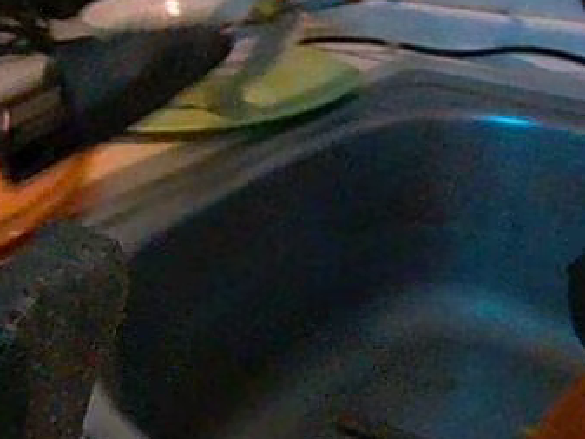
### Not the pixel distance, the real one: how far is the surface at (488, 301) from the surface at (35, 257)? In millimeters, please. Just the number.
478

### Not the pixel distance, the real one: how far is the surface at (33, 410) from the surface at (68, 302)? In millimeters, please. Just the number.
13

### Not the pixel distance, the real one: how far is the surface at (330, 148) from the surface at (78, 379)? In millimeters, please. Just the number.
381

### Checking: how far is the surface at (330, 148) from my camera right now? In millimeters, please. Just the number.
459

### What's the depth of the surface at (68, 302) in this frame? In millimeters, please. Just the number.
82

